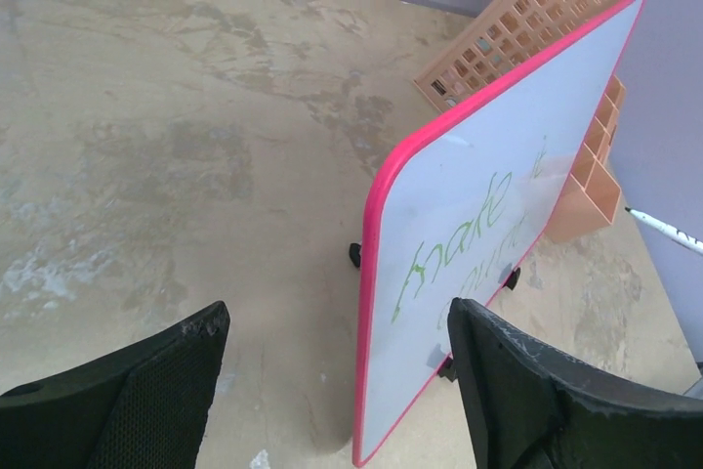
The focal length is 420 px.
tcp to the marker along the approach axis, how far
around 16.3 centimeters
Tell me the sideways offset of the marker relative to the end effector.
right 26.8 centimeters
